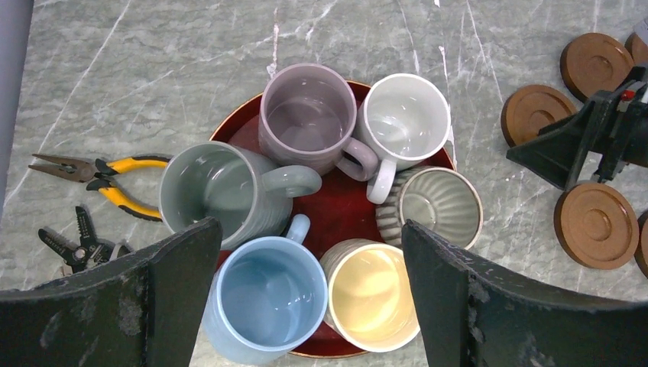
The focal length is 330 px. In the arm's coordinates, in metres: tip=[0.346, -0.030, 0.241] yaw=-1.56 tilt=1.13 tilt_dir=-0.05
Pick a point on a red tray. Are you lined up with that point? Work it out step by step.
Red tray: at (338, 209)
Going straight down, the gripper lands at: (293, 243)
Offset right in the picture ~ 0.054 m
Offset up in the picture ~ 0.044 m
Picture right, in the arm's axes = (cos(yaw), sin(yaw)) = (cos(-1.56), sin(-1.56)) = (0.011, -1.000)
Picture up, in the arm's axes = (-sin(yaw), cos(yaw)) = (1.000, 0.011)
Move = offset right * picture right + offset up * picture up = 0.054 * (0.011, -1.000) + 0.044 * (1.000, 0.011) = (0.045, -0.054) m
New position = tip + move = (0.346, -0.030) + (0.045, -0.054) = (0.391, -0.084) m
Length of the move = sqrt(0.045**2 + (-0.054)**2) = 0.070 m
Lined up (within 0.02 m)? 0.070 >= 0.02, so no
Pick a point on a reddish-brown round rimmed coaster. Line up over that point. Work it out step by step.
Reddish-brown round rimmed coaster: at (594, 217)
Going straight down, the gripper lands at: (293, 243)
Offset right in the picture ~ 0.387 m
Offset up in the picture ~ 0.046 m
Picture right, in the arm's axes = (cos(yaw), sin(yaw)) = (cos(-1.56), sin(-1.56)) = (0.011, -1.000)
Picture up, in the arm's axes = (-sin(yaw), cos(yaw)) = (1.000, 0.011)
Move = offset right * picture right + offset up * picture up = 0.387 * (0.011, -1.000) + 0.046 * (1.000, 0.011) = (0.050, -0.386) m
New position = tip + move = (0.346, -0.030) + (0.050, -0.386) = (0.396, -0.416) m
Length of the move = sqrt(0.050**2 + (-0.386)**2) = 0.389 m
Lined up already (within 0.02 m)? 0.389 >= 0.02, so no
